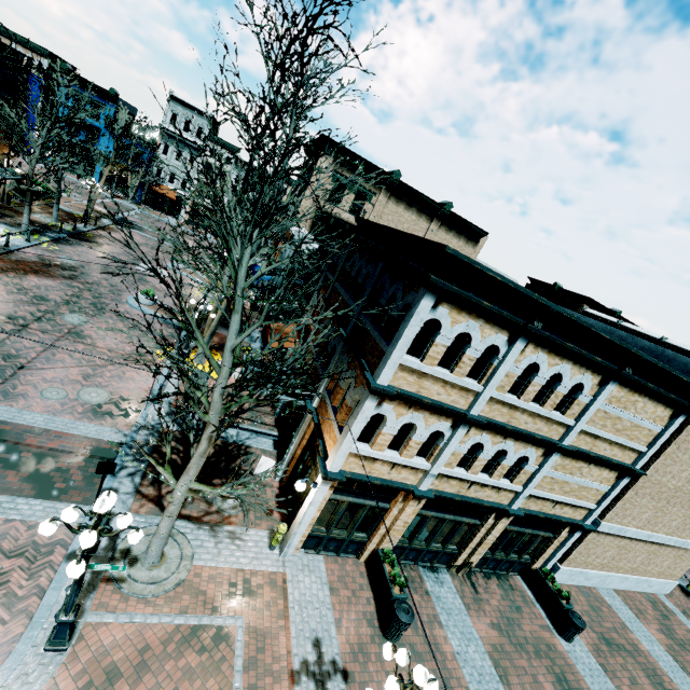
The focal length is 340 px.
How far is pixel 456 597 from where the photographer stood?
1170cm

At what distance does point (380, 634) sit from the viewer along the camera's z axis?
31.1ft

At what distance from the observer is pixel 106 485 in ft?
31.9

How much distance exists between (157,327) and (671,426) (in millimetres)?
23188

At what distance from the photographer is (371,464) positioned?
9.62 meters

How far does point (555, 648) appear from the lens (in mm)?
11711

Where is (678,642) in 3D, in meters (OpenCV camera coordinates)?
(14.46, 12.87, 14.95)

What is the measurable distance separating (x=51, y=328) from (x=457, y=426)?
56.2 ft

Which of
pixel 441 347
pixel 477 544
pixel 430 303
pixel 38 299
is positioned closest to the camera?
pixel 430 303

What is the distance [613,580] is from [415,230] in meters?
24.7

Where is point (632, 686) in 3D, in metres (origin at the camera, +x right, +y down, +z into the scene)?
(9.77, 11.61, 11.73)

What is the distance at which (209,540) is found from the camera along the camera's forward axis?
9.65 metres

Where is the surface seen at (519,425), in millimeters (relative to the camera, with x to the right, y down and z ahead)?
(5201, 2399, 10305)

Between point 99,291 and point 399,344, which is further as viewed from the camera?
point 99,291

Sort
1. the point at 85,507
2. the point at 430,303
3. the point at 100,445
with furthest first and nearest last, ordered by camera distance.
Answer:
the point at 100,445, the point at 85,507, the point at 430,303

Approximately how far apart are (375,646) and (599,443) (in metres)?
9.34

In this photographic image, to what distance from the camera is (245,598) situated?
8742 mm

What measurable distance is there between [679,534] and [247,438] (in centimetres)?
1990

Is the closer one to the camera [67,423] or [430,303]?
[430,303]

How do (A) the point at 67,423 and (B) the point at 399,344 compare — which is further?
(A) the point at 67,423

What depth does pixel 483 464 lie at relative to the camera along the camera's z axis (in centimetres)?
1067

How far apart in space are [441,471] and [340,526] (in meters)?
3.63

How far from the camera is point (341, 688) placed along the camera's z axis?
26.1ft
